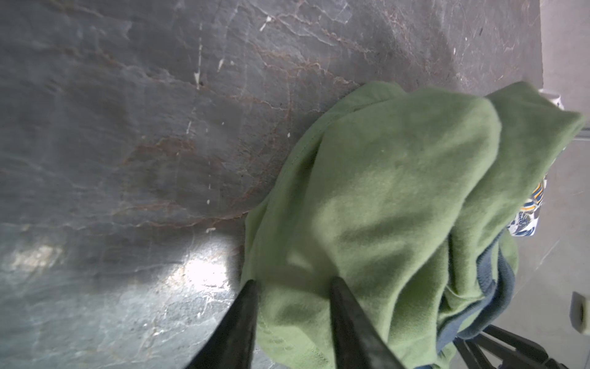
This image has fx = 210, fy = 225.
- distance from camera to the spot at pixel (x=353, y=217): 8.7 cm
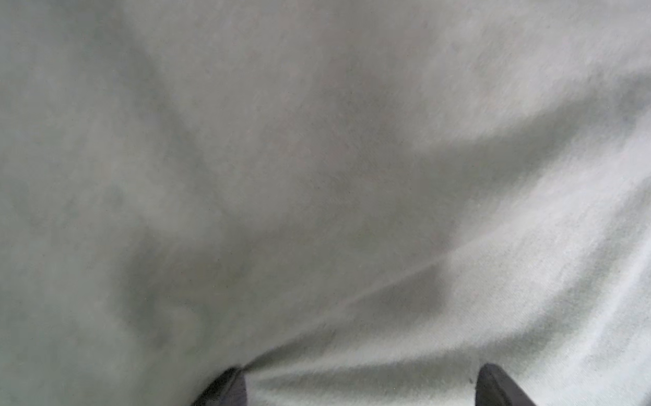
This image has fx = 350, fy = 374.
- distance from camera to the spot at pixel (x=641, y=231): 11.9 cm
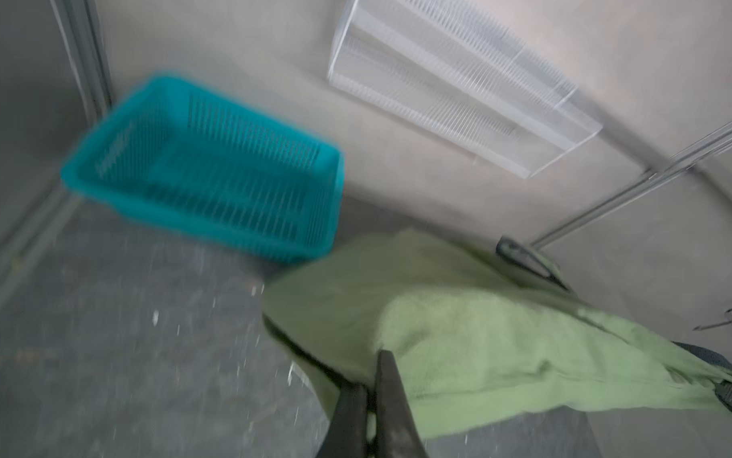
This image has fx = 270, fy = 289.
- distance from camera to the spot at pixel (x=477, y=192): 73.3 cm
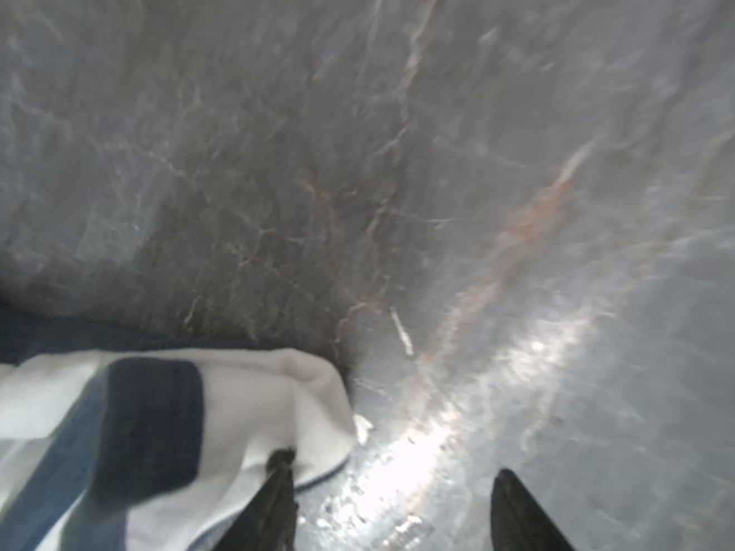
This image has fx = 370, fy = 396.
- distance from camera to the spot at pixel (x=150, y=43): 9.7 cm
